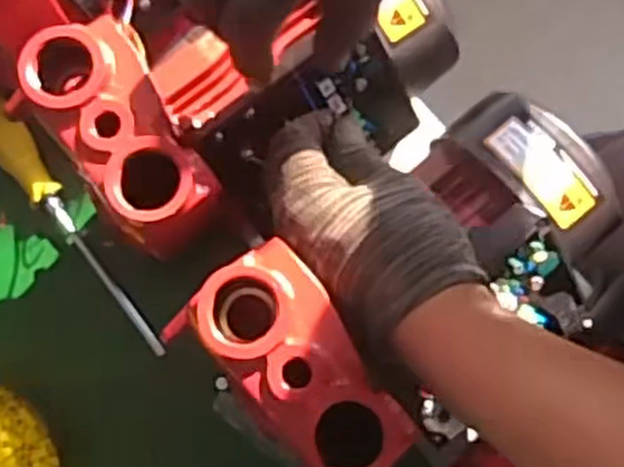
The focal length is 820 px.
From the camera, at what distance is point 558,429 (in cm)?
32.7

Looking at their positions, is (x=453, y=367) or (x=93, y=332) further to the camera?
(x=93, y=332)

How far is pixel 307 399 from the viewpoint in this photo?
0.370 m

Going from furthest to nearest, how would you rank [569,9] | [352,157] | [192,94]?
[569,9], [192,94], [352,157]

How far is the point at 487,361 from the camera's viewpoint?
1.144ft

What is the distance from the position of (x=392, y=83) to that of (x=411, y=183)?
103 mm

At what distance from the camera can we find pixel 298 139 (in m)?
0.425

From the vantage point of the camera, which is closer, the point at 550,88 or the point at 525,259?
the point at 525,259

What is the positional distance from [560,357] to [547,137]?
16.0 centimetres

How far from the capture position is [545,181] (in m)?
0.467

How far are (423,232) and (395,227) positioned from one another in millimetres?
13

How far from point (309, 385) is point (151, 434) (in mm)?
239

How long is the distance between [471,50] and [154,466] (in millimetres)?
1026

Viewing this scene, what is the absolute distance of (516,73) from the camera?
140.7 cm

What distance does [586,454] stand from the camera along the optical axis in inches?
12.54

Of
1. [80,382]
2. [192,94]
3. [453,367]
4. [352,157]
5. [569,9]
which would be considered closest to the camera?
[453,367]

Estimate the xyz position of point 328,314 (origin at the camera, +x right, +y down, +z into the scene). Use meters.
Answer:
(0.008, 0.037, 0.386)

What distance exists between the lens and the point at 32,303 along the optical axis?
0.576 m

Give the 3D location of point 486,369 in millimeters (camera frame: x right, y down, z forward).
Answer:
(72, 56, 348)

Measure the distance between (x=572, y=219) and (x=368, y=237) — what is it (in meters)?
0.145

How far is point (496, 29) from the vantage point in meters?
1.395

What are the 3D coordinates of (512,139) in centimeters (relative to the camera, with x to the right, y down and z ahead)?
(11.5, -5.4, 47.3)

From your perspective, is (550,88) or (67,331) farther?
(550,88)
